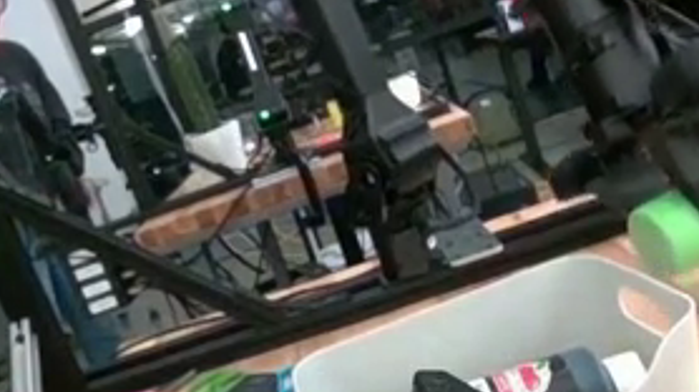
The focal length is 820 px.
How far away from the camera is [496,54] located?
3.923 metres

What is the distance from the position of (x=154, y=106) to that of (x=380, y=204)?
206.1cm

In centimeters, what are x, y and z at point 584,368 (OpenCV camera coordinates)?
(11.8, 8.8, 41.8)

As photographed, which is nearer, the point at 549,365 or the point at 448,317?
the point at 549,365

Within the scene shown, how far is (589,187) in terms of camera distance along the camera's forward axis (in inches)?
23.30

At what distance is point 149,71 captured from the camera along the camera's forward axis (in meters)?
2.697

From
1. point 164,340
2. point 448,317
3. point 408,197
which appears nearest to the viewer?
point 448,317

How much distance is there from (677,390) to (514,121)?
3.661 meters

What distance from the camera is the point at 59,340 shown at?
76.3 cm

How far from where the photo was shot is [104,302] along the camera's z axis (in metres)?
0.876

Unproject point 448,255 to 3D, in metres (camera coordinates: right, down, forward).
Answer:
(0.089, 0.055, 0.758)

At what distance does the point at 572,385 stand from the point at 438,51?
3572 mm

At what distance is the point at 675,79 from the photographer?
0.486m

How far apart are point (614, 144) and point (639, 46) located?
6.6 cm

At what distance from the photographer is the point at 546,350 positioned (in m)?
0.502

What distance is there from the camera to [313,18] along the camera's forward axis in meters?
0.737

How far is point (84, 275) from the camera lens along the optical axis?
856 mm

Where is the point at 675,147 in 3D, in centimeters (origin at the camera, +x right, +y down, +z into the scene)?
(19.0, -2.7, 50.5)

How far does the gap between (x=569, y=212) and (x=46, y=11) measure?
2409 mm

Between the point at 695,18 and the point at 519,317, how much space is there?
0.222 metres

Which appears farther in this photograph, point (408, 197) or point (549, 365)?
point (408, 197)

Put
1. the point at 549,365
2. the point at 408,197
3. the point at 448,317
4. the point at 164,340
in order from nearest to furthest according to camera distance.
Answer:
the point at 549,365
the point at 448,317
the point at 408,197
the point at 164,340
